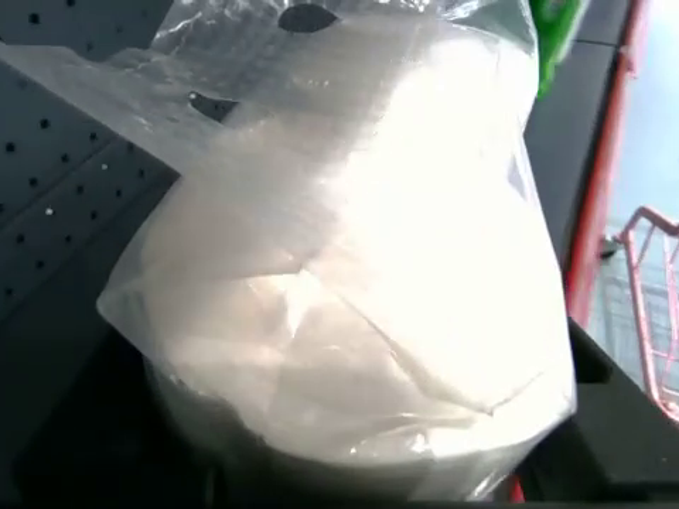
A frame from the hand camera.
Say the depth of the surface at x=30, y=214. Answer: About 11.3 inches.
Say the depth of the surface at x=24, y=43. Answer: About 9.9 inches.
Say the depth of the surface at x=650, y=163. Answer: About 68.9 inches.
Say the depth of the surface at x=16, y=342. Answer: About 10.8 inches.
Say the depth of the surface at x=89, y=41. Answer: About 11.3 inches.
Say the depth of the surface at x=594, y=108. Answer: About 15.7 inches.
